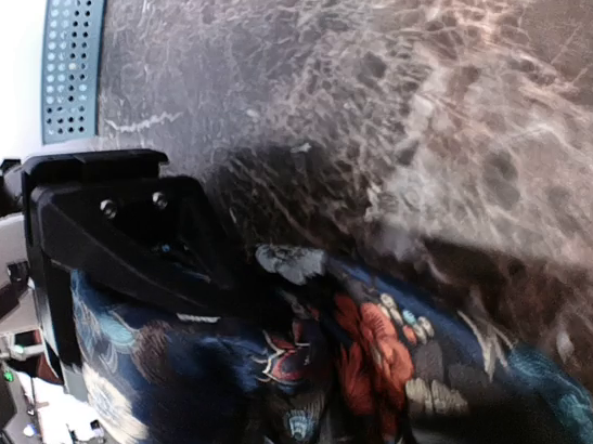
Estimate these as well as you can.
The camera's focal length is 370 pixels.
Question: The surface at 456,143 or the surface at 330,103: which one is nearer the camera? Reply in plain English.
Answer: That would be the surface at 456,143.

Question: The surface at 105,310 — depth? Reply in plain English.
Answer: Maybe 8.7 cm.

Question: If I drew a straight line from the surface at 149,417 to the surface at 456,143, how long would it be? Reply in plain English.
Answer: 9.6 cm or so.

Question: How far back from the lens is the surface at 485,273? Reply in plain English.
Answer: Its depth is about 6.4 cm.

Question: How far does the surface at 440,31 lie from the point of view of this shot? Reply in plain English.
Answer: Roughly 6.4 cm.

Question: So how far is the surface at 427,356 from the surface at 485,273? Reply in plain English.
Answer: About 2.1 cm apart.

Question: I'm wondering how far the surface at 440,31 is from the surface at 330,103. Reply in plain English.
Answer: 3.6 cm or so.

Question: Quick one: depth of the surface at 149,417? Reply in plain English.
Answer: It's 8.1 cm away.

